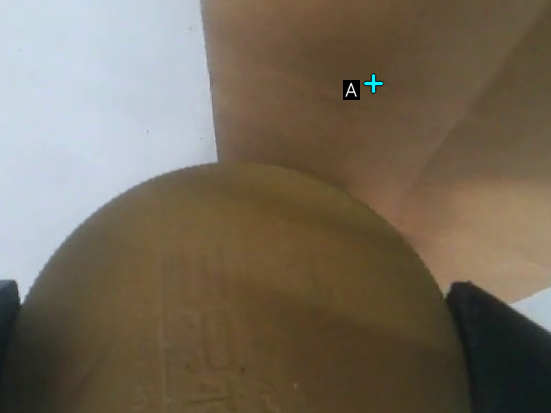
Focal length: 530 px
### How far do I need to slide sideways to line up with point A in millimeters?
Right: 33 millimeters.

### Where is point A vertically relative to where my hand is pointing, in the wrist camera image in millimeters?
Up: 48 millimeters.

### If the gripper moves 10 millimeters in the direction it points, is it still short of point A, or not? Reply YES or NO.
YES.

